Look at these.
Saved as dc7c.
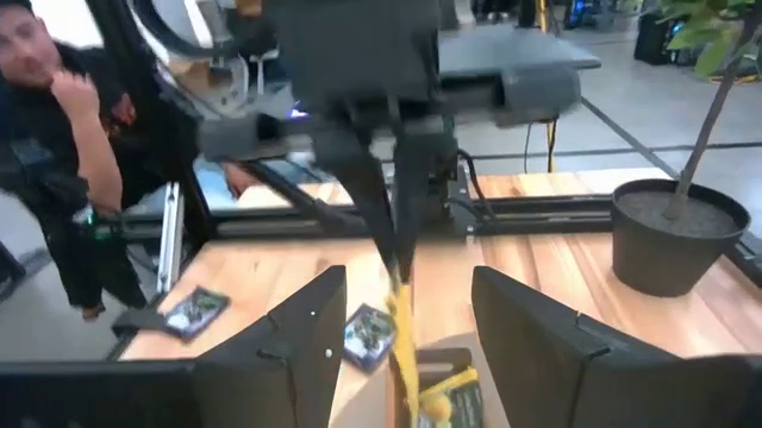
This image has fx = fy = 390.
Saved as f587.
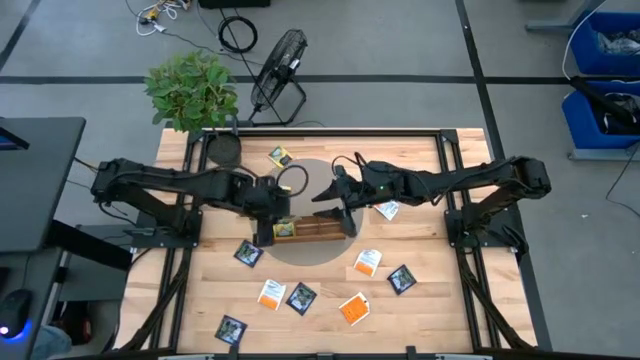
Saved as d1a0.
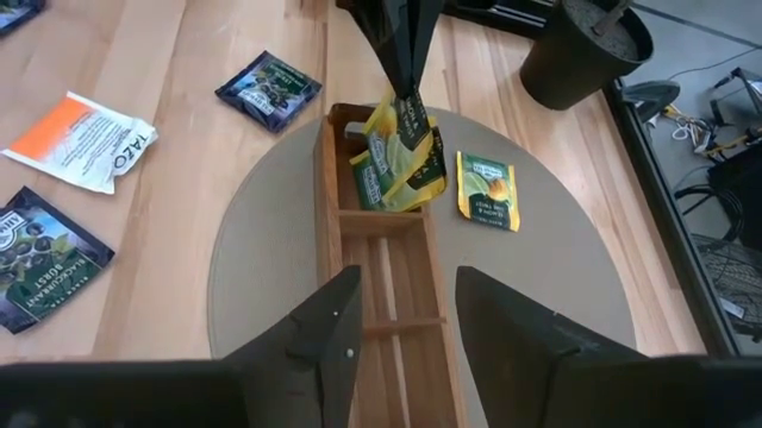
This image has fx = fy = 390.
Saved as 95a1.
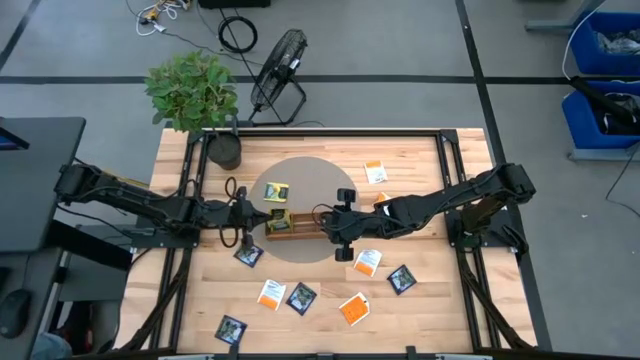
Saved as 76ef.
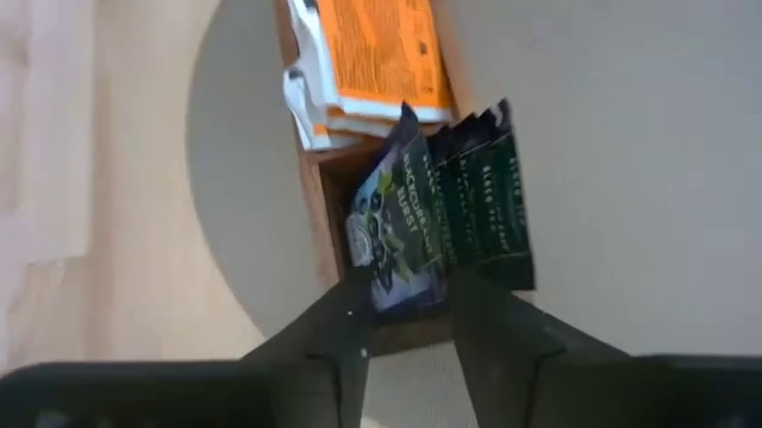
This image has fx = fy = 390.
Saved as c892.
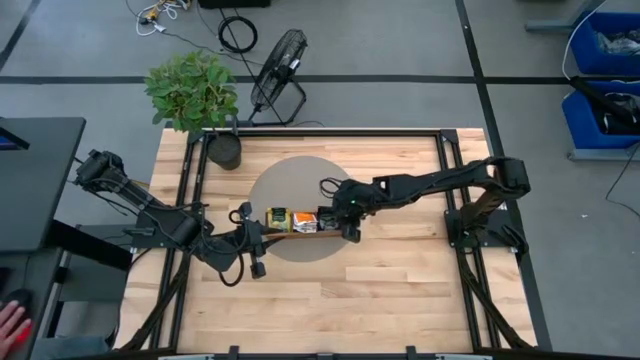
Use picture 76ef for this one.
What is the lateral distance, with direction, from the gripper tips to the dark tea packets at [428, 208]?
right 0.6 cm
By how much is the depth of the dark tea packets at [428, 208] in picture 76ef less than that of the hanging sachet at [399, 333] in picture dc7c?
5.4 cm
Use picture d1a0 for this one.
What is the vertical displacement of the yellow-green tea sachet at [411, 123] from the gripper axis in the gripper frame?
up 2.3 cm
